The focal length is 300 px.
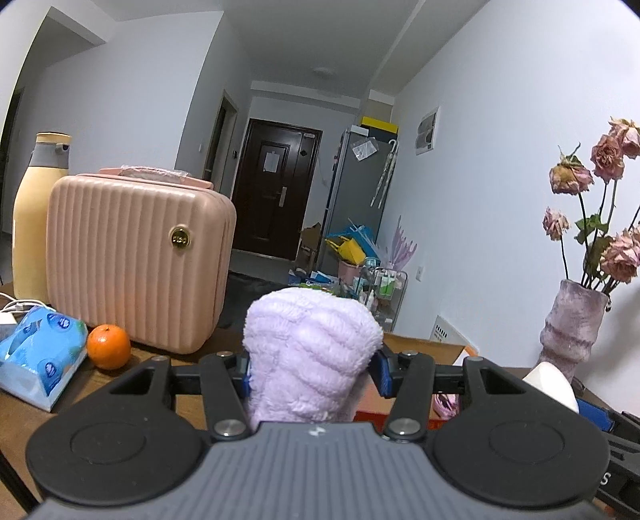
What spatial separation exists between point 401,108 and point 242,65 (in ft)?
6.877

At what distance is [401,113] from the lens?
2.798 meters

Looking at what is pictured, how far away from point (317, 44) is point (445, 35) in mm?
1456

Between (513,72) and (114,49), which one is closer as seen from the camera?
(513,72)

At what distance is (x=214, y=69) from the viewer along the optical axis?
2.375 meters

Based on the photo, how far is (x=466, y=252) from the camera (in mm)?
1334

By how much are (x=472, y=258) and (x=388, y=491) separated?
1422 millimetres

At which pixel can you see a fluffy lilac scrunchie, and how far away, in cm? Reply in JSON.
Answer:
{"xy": [310, 355], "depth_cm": 10.2}

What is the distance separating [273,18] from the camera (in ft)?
6.913

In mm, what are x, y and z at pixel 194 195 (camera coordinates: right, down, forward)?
(-152, -88, 339)

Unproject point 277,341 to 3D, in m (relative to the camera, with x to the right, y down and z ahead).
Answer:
(-0.015, 0.027, 0.108)

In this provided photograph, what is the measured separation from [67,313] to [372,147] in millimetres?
2920

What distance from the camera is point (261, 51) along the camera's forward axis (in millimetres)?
2900

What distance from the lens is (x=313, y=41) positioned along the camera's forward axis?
8.159 ft

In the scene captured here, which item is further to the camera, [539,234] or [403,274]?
[403,274]

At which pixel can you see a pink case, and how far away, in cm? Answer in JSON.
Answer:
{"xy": [136, 264], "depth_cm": 34.4}

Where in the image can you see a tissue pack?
(40, 359)

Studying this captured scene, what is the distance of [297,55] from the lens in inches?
114.16

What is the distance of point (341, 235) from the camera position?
2.762 meters

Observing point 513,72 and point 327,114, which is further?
point 327,114
